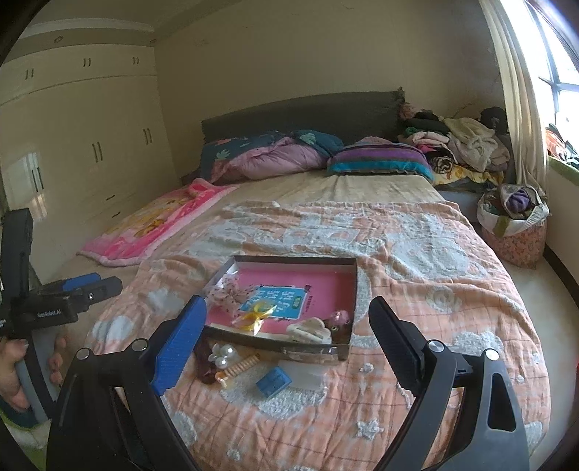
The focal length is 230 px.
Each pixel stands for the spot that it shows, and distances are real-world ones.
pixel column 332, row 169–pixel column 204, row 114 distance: 198 centimetres
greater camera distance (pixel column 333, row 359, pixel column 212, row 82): Pixel column 212, row 82
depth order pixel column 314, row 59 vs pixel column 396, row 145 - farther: Pixel column 314, row 59
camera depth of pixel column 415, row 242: 54 centimetres
